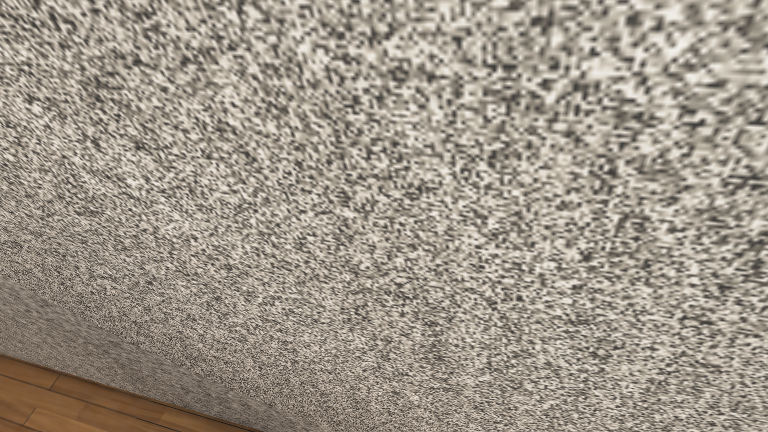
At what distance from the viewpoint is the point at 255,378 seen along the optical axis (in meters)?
1.233

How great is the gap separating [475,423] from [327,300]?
463mm

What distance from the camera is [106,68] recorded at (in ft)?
1.681

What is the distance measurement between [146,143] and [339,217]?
0.827 feet

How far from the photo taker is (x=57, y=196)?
77.9 centimetres

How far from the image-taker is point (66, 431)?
1828 mm

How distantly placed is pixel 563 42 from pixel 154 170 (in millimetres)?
519

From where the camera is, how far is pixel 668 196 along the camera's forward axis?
422mm

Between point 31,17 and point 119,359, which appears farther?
point 119,359

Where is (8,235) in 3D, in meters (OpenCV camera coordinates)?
(-0.755, 0.039, 0.980)

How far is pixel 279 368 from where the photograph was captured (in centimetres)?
111.2

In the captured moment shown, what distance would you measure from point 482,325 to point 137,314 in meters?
0.832

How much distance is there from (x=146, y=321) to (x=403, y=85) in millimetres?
992

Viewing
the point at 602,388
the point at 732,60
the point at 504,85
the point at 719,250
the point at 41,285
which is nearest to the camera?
the point at 732,60

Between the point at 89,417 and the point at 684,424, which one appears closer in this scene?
the point at 684,424

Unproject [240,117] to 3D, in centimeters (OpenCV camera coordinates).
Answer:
(-15.0, -10.3, 50.8)

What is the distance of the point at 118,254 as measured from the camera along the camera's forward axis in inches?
34.85

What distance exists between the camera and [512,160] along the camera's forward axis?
1.455 feet

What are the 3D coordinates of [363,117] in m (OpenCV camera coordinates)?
(-0.019, -0.092, 0.457)

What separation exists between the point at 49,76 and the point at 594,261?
63.6 centimetres

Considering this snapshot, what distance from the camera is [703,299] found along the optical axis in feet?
1.670

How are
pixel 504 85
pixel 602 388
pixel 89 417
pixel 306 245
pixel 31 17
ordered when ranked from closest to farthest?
pixel 504 85 < pixel 31 17 < pixel 306 245 < pixel 602 388 < pixel 89 417

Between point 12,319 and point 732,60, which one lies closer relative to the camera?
point 732,60
